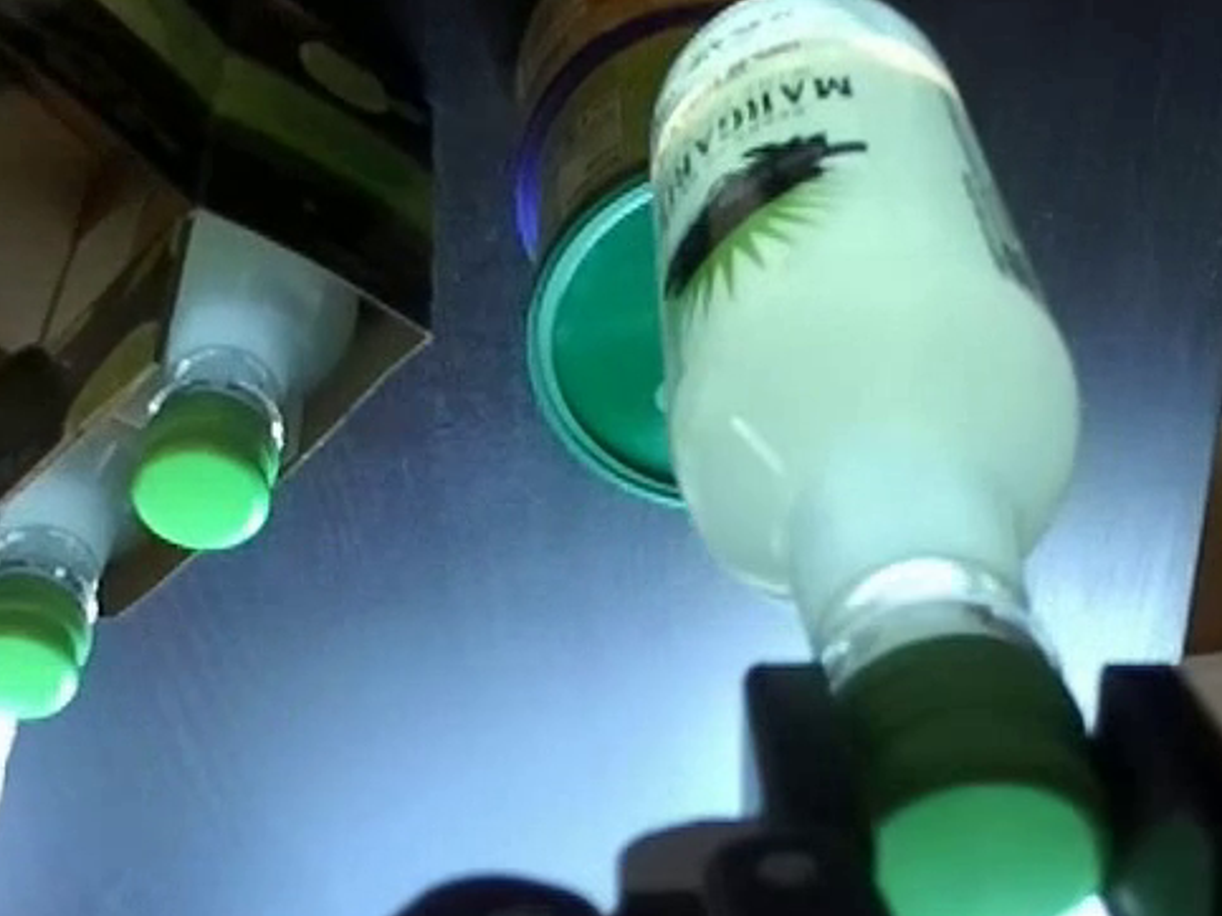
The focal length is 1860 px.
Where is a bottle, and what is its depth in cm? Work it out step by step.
Position in the image: (869, 370)
Edges: (678, 478), (1074, 450)
Size in pixels = √((1074 - 678)² + (478 - 450)²) = 397 px
Actual size ≈ 4.4 cm
Distance = focal length × actual size / size in pixels = 1860 × 4.4 / 397 = 20.6 cm
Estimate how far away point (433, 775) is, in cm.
62.6
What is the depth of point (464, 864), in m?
0.654
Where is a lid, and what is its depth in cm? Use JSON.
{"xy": [970, 737], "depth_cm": 15.8}
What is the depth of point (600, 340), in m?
0.376
